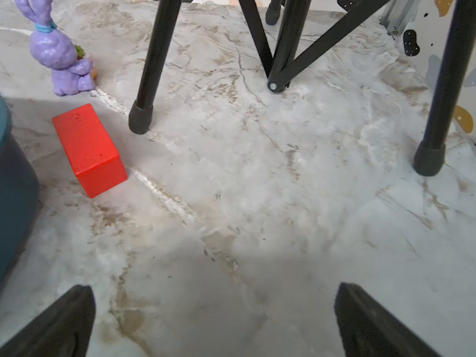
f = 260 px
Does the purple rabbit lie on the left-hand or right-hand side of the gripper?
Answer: left
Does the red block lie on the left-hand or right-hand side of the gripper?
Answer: left
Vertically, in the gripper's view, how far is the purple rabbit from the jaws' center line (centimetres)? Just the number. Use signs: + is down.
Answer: -6.4
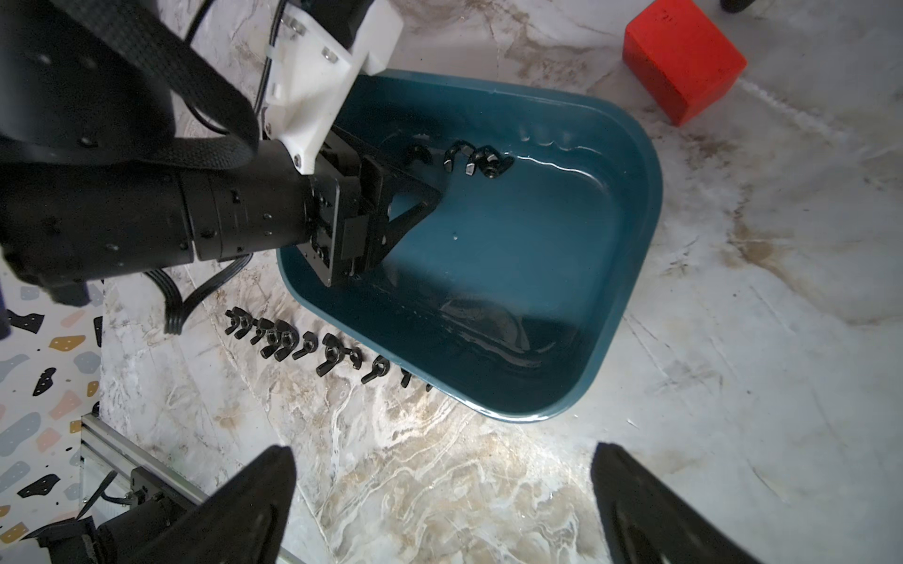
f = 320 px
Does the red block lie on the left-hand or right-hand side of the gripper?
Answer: right
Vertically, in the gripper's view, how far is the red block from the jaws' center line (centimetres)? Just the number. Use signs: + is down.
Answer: -11.2
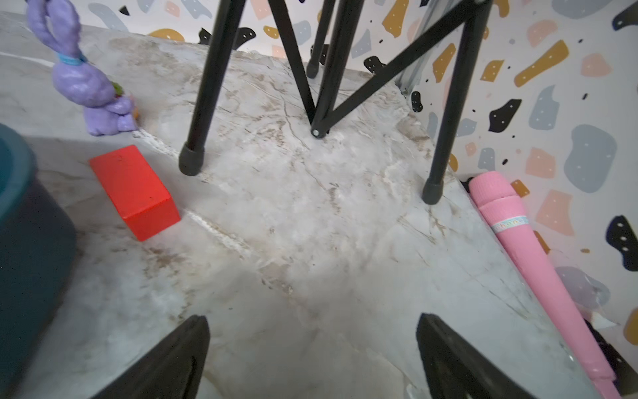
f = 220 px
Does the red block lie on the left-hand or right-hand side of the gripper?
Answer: left
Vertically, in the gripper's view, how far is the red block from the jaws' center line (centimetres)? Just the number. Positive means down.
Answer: -2.5
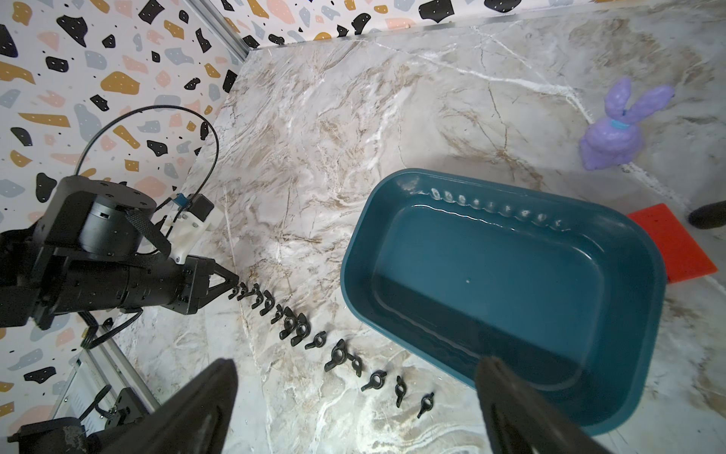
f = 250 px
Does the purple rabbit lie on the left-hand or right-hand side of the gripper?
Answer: right
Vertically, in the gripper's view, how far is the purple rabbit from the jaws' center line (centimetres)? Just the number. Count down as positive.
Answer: -4.7
